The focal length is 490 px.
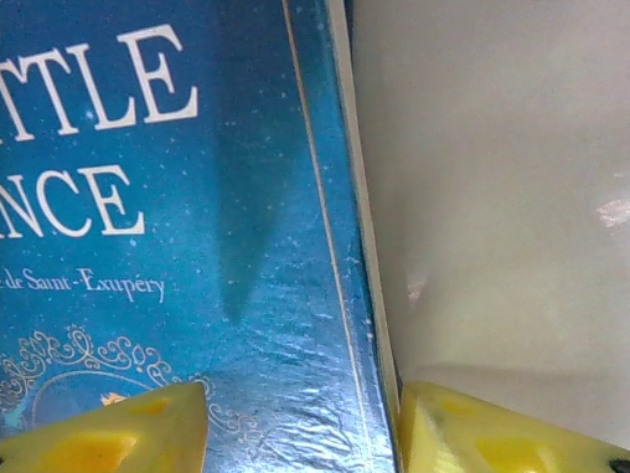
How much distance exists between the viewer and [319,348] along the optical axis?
9.2 centimetres

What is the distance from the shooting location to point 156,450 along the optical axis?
6.6 centimetres

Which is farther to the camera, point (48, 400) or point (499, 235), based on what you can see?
point (48, 400)

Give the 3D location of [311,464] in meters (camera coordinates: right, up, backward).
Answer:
(-0.001, -0.050, -0.107)

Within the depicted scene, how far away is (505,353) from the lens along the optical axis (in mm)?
91

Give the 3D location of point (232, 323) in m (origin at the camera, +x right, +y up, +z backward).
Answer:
(-0.016, -0.017, -0.096)

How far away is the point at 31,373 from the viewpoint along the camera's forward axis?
116 millimetres

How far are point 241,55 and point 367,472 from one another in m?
0.09

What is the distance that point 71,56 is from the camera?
81 mm

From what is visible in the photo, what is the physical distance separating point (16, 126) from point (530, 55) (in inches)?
3.52

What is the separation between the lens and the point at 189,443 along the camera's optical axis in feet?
0.27

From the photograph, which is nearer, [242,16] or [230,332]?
[242,16]

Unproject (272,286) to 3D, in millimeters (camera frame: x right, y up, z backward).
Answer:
(-8, -9, -90)

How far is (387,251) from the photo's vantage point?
0.09 metres

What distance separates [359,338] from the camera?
8.9cm

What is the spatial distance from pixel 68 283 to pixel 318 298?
0.06 meters

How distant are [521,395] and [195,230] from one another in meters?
0.07

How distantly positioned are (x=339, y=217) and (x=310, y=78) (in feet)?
0.07

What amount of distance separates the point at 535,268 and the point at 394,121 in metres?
0.03

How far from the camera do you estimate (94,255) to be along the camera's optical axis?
9.8 cm
